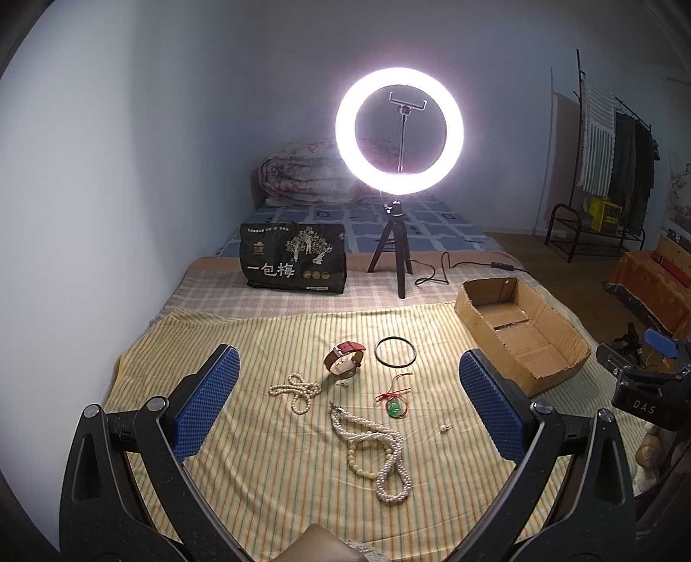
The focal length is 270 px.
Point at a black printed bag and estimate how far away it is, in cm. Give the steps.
Location: (294, 260)
Endpoints: (292, 289), (294, 223)
Size in pixels = √((294 - 292)² + (289 - 223)²) = 66 px
Actual size ≈ 14.3 cm
Depth = focal length × actual size / size in pixels = 270 × 14.3 / 66 = 58.5 cm
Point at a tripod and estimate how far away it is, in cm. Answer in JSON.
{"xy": [400, 241], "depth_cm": 56.1}
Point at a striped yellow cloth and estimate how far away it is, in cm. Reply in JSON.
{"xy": [268, 467], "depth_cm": 24.4}
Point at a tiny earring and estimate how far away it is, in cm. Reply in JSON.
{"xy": [445, 428], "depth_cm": 28.8}
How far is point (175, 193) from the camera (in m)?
0.557
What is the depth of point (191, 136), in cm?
59.2
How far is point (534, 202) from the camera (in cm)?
179.7
